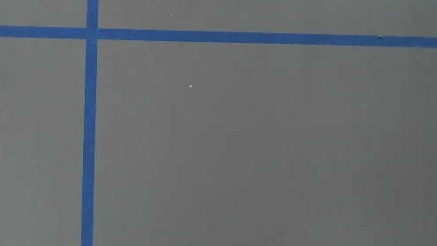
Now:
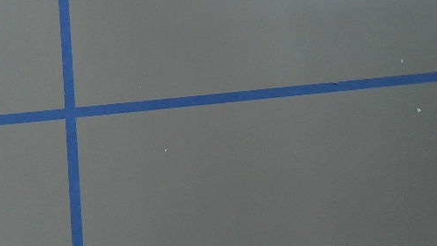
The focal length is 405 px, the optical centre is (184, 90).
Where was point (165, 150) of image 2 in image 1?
[190, 86]
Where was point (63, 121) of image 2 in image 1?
[83, 41]
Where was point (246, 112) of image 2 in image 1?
[280, 56]
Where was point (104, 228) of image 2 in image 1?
[117, 159]
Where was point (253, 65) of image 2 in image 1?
[296, 6]
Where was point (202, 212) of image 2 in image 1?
[221, 155]
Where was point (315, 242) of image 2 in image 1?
[333, 199]
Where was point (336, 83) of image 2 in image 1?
[381, 37]
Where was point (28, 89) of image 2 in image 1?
[48, 2]
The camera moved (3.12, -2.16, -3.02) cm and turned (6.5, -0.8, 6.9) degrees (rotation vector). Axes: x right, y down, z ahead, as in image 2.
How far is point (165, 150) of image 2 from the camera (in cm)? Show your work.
Match in image 1: (190, 86)
Lens distortion: small
With the camera's turn undone = (190, 86) rotated by (-6.5, 0.8, -6.9) degrees = (198, 131)
Disparity in x = 198 − 165 = 33 px
Pixels from centre = 198 − 184 = 14 px
Depth = (focal length × move right − pixels from centre × move ahead) ÷ disparity = (405 × 3.12 − 14 × (-3.02)) ÷ 33 = (1263.6 − (-42.28)) ÷ 33 = 1305.88 ÷ 33 = 39.6 cm
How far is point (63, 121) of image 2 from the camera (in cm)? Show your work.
Match in image 1: (83, 41)
Lens distortion: small
With the camera's turn undone = (83, 41) rotated by (-6.5, 0.8, -6.9) degrees = (87, 99)
Disparity in x = 87 − 63 = 24 px
Pixels from centre = 87 − 184 = -97 px
Depth = (focal length × move right − pixels from centre × move ahead) ÷ disparity = (405 × 3.12 − (-97) × (-3.02)) ÷ 24 = (1263.6 − 292.94) ÷ 24 = 970.66 ÷ 24 = 40.4 cm
